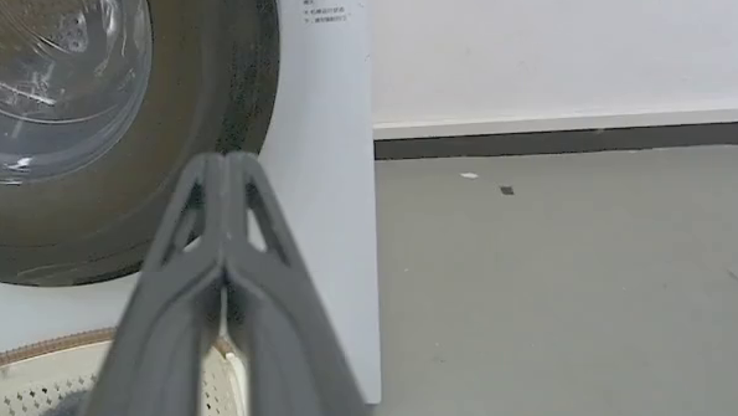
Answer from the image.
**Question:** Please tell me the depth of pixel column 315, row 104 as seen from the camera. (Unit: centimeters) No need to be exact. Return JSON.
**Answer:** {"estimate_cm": 47}

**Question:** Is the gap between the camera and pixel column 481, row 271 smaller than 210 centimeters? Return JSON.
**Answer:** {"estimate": true}

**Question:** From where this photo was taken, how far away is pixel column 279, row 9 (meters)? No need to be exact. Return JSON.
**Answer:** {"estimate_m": 0.40}

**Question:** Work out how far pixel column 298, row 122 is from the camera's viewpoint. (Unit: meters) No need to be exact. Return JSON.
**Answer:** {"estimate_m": 0.48}

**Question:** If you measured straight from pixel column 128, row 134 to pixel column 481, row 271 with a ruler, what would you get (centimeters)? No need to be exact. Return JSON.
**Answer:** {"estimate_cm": 57}

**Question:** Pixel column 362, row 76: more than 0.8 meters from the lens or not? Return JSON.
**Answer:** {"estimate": false}

